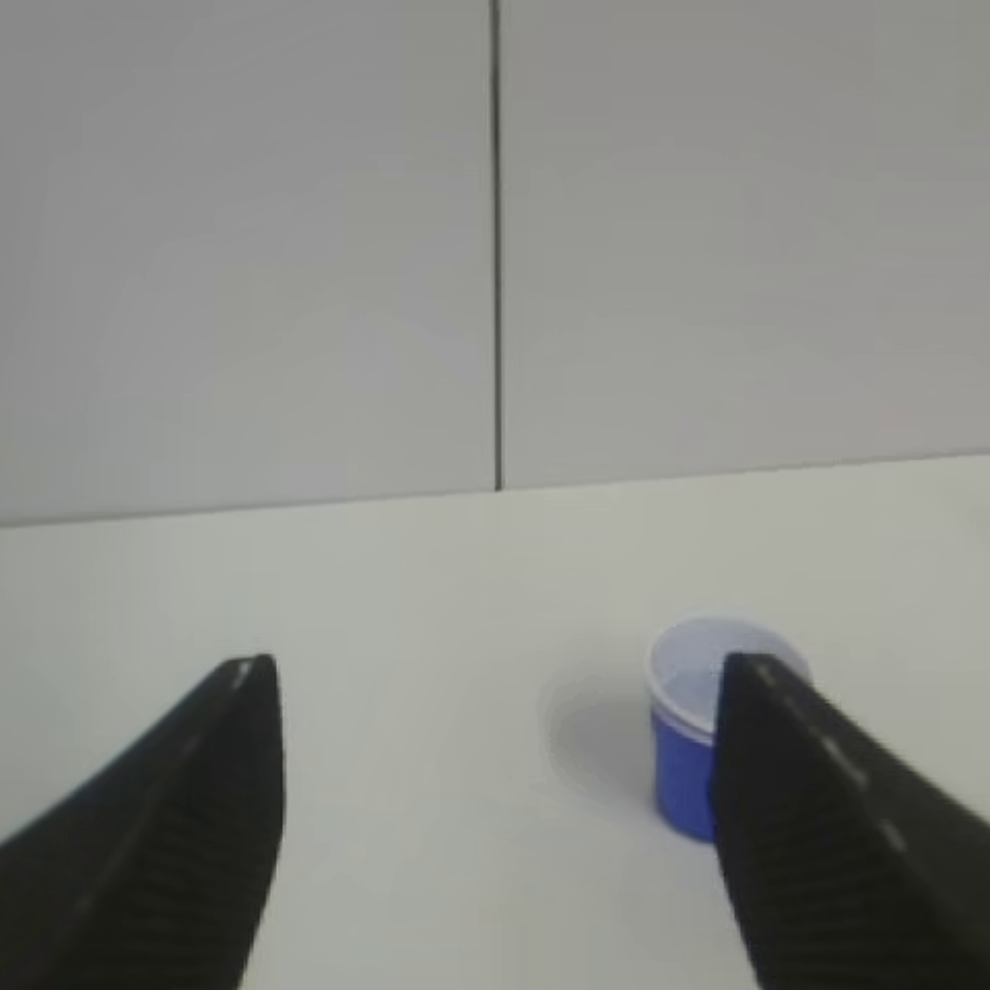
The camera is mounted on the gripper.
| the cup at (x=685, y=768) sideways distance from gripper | Right by 8.2 centimetres. |
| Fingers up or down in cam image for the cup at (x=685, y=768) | Down. |
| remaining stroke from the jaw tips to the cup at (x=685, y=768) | 24.7 centimetres. |
